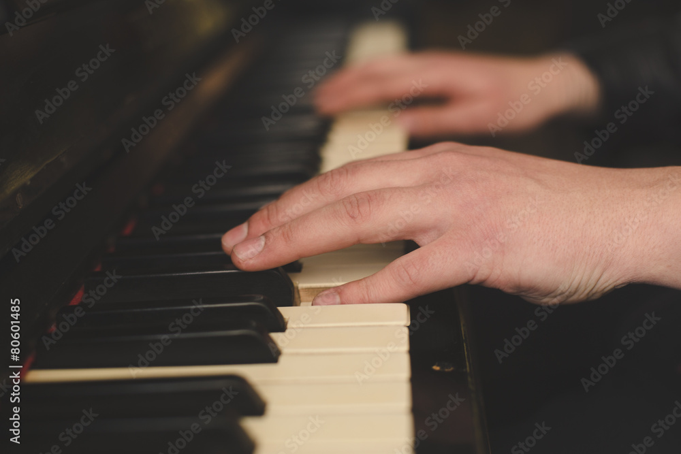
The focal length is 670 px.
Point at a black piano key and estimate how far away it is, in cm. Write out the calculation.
Pixel: (158, 346)
Edge pixels: (37, 352), (274, 344)
Size in the image = sqrt((274 - 37)**2 + (352 - 344)**2) = 237 px
True size ~ 9.0 cm
Depth = focal length * true size / size in the image = 670 * 9.0 / 237 = 25.4 cm
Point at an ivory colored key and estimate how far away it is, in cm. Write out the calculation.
Pixel: (263, 371)
Edge pixels: (26, 376), (410, 368)
Size in the image = sqrt((410 - 26)**2 + (376 - 368)**2) = 384 px
True size ~ 14.4 cm
Depth = focal length * true size / size in the image = 670 * 14.4 / 384 = 25.1 cm
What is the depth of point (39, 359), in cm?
25.8
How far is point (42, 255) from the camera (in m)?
0.280
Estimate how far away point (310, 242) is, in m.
0.288
